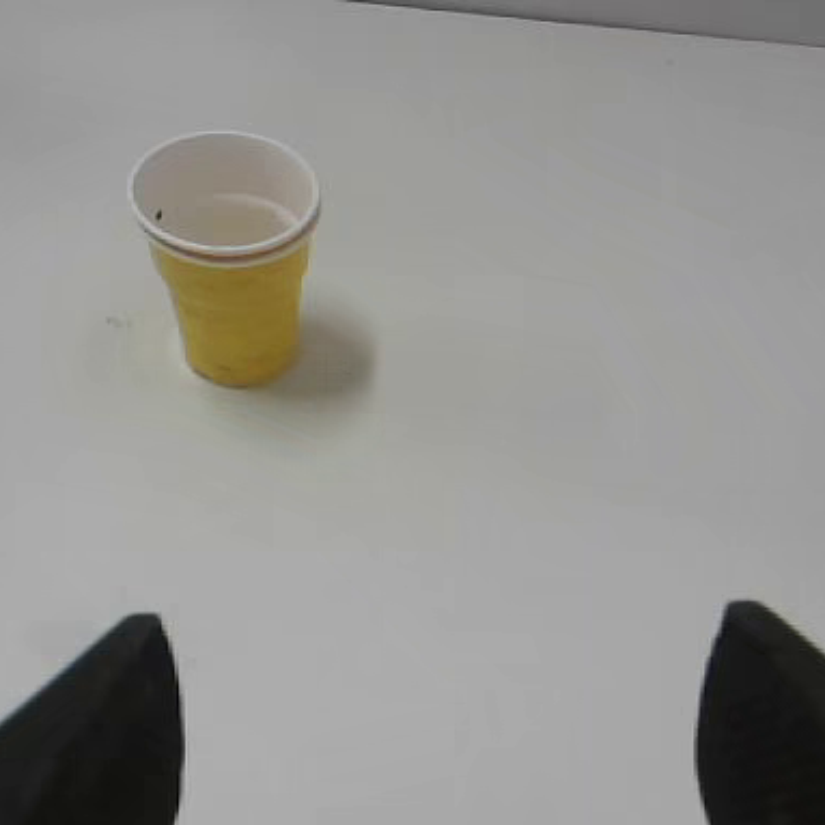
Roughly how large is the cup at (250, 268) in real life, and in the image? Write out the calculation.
Actual size ~ 9.7 cm
Endpoints: (203, 131), (285, 369)
Size in pixels = sqrt((285 - 203)**2 + (369 - 131)**2) = 252 px
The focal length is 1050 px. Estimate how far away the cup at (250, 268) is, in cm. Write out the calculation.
Depth = focal length * actual size / size in pixels = 1050 * 9.7 / 252 = 40.4 cm
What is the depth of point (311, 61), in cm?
59.4
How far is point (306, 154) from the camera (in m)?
0.542
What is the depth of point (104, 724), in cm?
9.5
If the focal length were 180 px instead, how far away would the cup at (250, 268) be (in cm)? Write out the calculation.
Depth = focal length * actual size / size in pixels = 180 * 9.7 / 252 = 6.9 cm
